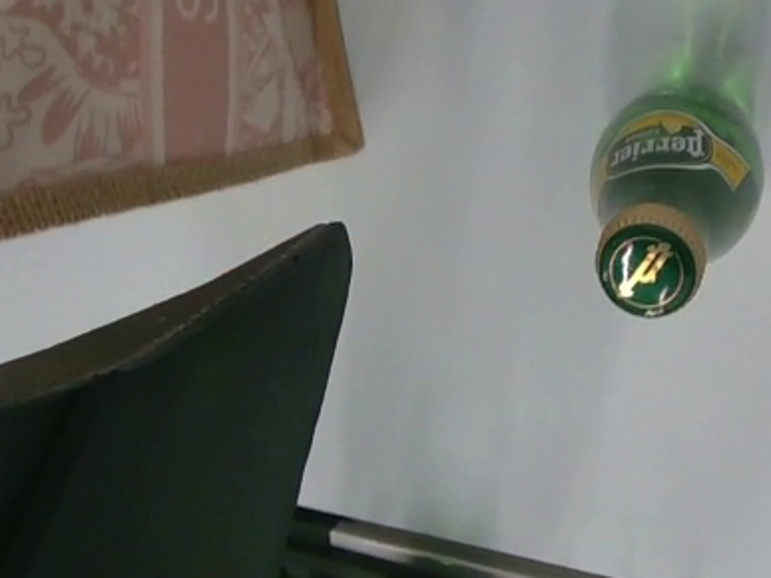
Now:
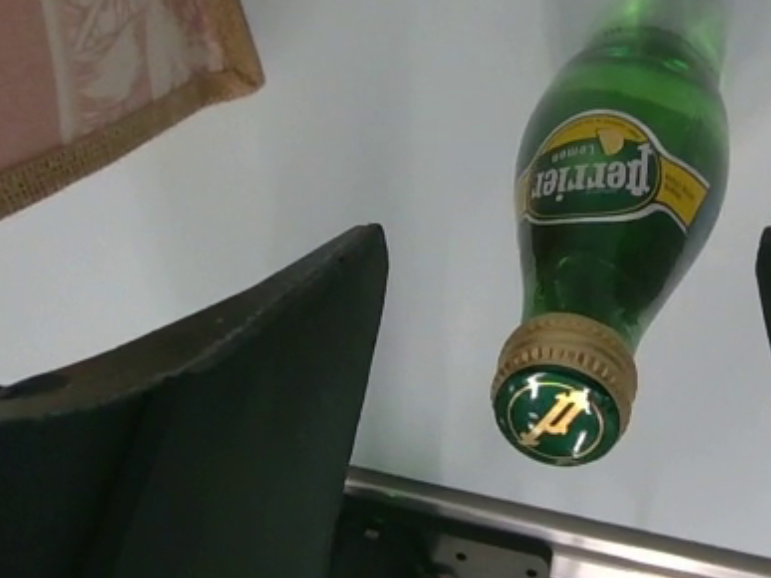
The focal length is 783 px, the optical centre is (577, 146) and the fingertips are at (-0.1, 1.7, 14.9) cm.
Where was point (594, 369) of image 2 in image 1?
[676, 230]
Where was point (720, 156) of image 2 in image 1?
[756, 158]
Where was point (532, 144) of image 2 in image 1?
[606, 143]
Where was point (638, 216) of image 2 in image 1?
[697, 168]
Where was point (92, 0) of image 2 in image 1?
[257, 48]
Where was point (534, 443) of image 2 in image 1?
[630, 294]
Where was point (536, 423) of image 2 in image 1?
[631, 275]
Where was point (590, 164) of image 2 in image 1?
[657, 138]
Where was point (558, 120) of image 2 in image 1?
[627, 121]
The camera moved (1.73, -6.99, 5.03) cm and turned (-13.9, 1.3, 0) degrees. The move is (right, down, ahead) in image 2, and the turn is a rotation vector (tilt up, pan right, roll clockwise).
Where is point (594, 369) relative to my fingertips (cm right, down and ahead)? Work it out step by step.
Same point in image 1: (676, 230)
Lens distortion: small
With the camera's turn undone = (676, 230) rotated by (13.9, -1.3, 0) degrees = (658, 39)
Shift in y = 39 − 369 = -330 px
Pixels from centre = 39 − 146 = -107 px
Depth = (focal length × move down − pixels from centre × move ahead) / shift = (783 × (-6.99) − (-107) × 5.03) / (-330) = (-5473.17 − (-538.21)) / (-330) = -4934.96 / (-330) = 15.0 cm
Right of the camera = (x − centre x) × depth / focal length = (594 − 577) × 15.0 / 783 = 0.3 cm
Down from the camera = (y − centre y) × depth / focal length = (369 − 146) × 15.0 / 783 = 4.3 cm
Offset = (right, down, depth) − fingertips = (0.3, 4.3, 15.0) − (-0.1, 1.7, 14.9) = (0.4, 2.6, 0.1) cm
Between the fingers? maybe
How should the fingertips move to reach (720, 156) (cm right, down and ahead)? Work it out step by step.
Same point in image 1: (756, 158)
Lens distortion: small
With the camera's turn undone = (756, 158) rotated by (13.9, -1.3, 0) degrees = (742, -35)
Shift in y = -35 − 156 = -191 px
Pixels from centre = -35 − 146 = -181 px
Depth = (focal length × move down − pixels from centre × move ahead) / shift = (783 × (-6.99) − (-181) × 5.03) / (-191) = (-5473.17 − (-910.43)) / (-191) = -4562.74 / (-191) = 23.9 cm
Right of the camera = (x − centre x) × depth / focal length = (720 − 577) × 23.9 / 783 = 4.4 cm
Down from the camera = (y − centre y) × depth / focal length = (156 − 146) × 23.9 / 783 = 0.3 cm
Offset = (right, down, depth) − fingertips = (4.4, 0.3, 23.9) − (-0.1, 1.7, 14.9) = (4.5, -1.4, 9.0) cm
Between the fingers? no
